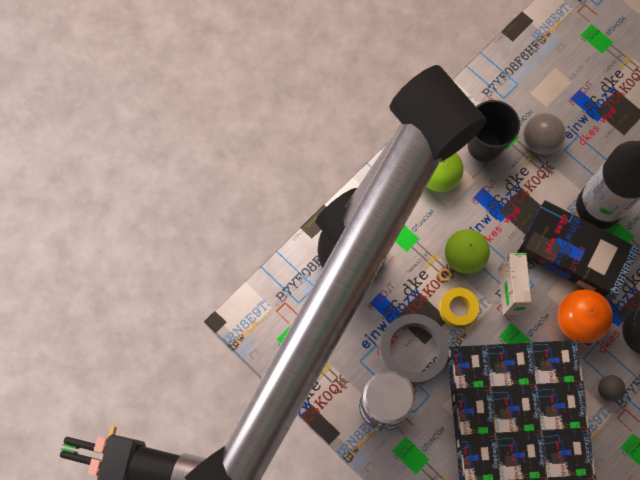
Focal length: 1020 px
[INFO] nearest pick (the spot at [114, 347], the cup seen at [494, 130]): cup seen at [494, 130]
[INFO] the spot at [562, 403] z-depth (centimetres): 150
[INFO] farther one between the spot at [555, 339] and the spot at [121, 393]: spot at [121, 393]
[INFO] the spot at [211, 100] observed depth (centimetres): 262
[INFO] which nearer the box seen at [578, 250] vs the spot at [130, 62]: box seen at [578, 250]
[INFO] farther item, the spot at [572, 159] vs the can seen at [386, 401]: spot at [572, 159]
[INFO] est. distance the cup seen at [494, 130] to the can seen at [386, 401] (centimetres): 50
